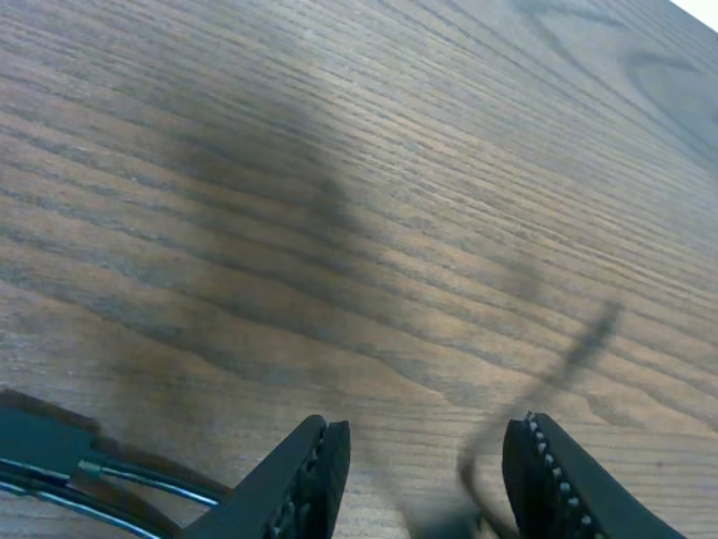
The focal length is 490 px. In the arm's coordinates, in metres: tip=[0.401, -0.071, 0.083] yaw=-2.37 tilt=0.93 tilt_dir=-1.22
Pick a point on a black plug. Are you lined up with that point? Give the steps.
Black plug: at (14, 439)
Spot straight below the gripper: (299, 448)
Offset right in the picture: about -0.079 m
Offset up in the picture: about 0.000 m
Picture right, in the arm's axes = (cos(yaw), sin(yaw)) = (cos(-2.37), sin(-2.37)) = (-0.717, -0.697)
Picture up, in the arm's axes = (-sin(yaw), cos(yaw)) = (0.697, -0.717)
Move = offset right * picture right + offset up * picture up = -0.079 * (-0.717, -0.697) + 0.000 * (0.697, -0.717) = (0.057, 0.055) m
Target = tip + move = (0.401, -0.071) + (0.057, 0.055) = (0.458, -0.016) m
Length of the move = sqrt(0.057^2 + 0.055^2) = 0.079 m
Lined up (within 0.02 m)? 0.079 >= 0.02, so no
